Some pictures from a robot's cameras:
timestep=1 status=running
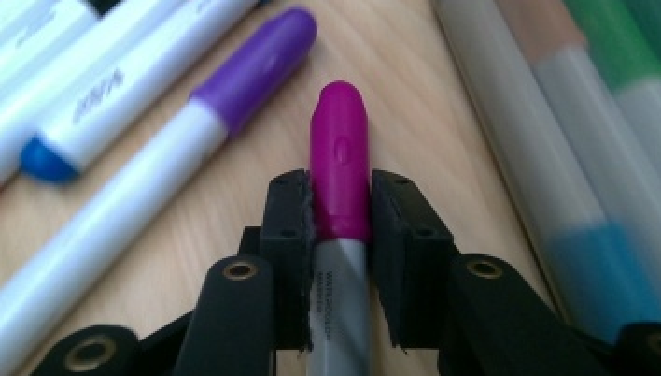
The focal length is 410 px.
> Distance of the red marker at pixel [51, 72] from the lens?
~0.110 m
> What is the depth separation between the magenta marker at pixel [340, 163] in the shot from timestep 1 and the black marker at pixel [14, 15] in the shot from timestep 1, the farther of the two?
~0.022 m
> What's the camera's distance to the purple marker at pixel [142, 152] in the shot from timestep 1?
~0.104 m
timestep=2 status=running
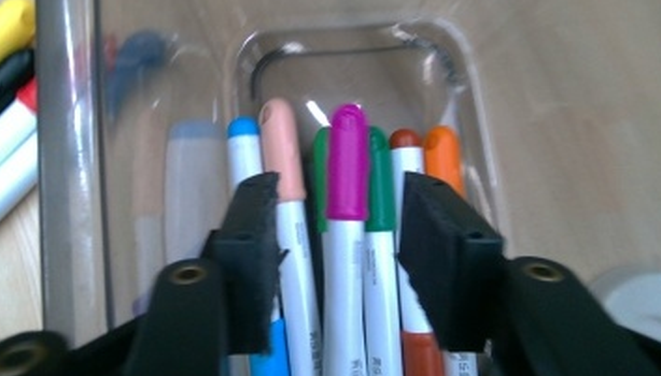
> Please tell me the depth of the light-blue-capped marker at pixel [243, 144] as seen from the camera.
~0.176 m
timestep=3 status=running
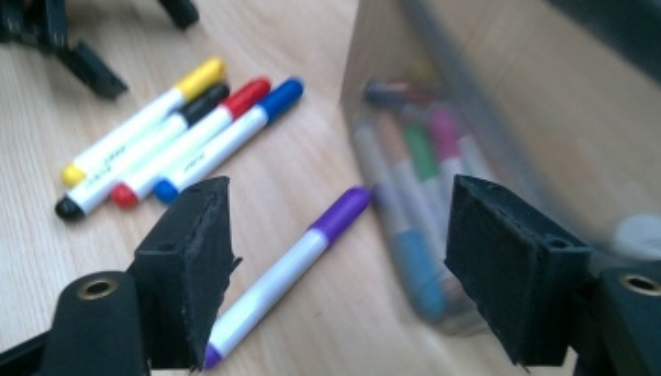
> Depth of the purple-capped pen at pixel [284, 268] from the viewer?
~0.214 m
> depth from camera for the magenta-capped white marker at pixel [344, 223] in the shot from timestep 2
~0.171 m
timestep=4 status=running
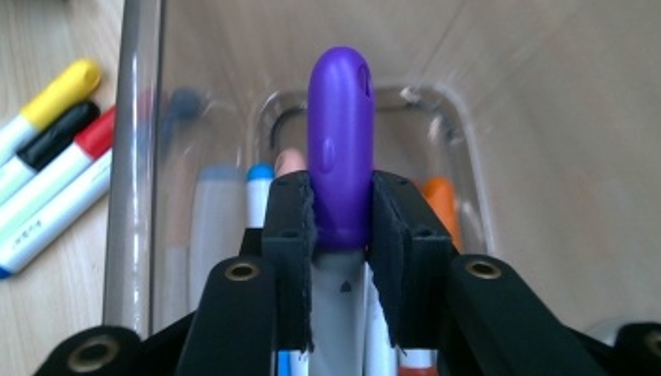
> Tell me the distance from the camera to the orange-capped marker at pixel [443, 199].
~0.207 m
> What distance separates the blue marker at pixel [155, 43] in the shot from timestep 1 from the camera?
~0.115 m
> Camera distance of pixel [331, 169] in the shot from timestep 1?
~0.094 m
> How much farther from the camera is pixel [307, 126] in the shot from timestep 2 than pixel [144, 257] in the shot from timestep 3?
0.133 m
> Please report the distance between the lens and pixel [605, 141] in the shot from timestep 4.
~0.246 m
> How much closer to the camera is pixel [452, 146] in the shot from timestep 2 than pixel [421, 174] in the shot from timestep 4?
0.043 m
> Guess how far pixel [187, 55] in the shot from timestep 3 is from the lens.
~0.306 m
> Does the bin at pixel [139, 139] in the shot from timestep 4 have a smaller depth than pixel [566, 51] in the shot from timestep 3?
yep
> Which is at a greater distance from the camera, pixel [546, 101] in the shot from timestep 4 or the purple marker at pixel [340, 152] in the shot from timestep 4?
pixel [546, 101] in the shot from timestep 4
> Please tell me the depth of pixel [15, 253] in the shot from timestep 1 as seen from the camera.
~0.104 m
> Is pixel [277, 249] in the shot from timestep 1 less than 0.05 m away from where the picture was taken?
nope
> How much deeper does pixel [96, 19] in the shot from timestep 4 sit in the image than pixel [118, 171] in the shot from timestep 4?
~0.147 m
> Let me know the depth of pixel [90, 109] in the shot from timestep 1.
~0.106 m
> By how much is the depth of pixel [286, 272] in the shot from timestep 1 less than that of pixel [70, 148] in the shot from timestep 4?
0.127 m
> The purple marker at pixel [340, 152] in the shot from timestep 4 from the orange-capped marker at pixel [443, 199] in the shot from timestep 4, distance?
~0.118 m
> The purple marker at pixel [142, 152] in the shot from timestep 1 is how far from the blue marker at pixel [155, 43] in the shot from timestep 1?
~0.035 m
